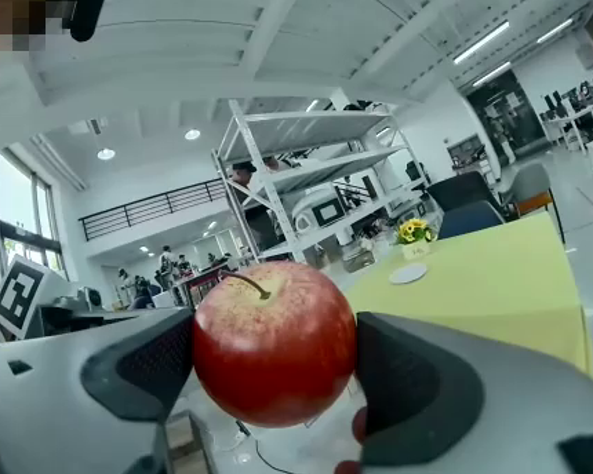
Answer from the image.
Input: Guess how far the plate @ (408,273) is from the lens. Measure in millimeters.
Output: ~811 mm
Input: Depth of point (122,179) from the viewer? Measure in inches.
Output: ~206.6 in
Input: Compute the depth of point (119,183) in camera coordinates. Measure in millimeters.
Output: ~5213 mm
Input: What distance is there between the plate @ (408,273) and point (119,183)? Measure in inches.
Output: ~307.2 in
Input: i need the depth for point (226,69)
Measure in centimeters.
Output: ~164.4 cm
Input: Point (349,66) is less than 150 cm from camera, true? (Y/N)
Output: N
